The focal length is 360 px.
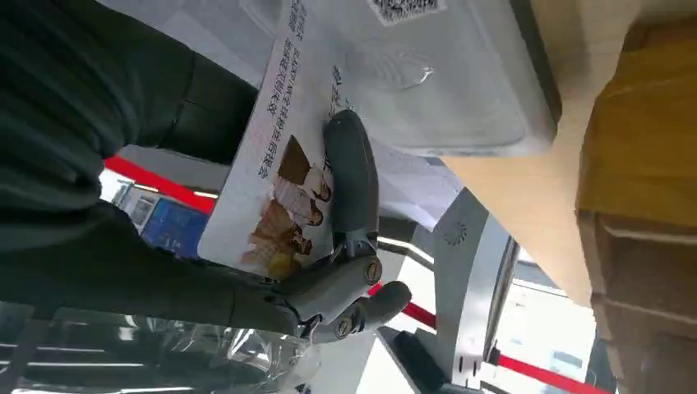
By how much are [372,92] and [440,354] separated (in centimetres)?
114.1

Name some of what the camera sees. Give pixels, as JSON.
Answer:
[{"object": "card", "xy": [279, 164]}]

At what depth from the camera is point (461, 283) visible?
1.17 m

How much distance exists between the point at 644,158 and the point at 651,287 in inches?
1.61

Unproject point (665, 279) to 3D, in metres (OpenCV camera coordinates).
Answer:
(0.094, 0.024, 0.105)

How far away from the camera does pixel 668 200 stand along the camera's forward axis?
0.280ft

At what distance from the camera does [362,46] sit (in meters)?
0.12

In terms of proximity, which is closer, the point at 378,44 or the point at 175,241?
the point at 378,44

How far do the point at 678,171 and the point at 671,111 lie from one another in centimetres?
1.9

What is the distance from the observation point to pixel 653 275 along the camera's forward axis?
10.7 centimetres

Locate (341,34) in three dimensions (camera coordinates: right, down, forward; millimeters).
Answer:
(-3, -58, 125)

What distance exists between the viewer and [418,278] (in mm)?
3172

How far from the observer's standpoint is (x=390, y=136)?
177 millimetres

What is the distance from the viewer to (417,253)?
314.6 centimetres

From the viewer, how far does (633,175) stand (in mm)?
92

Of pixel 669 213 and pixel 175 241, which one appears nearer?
pixel 669 213
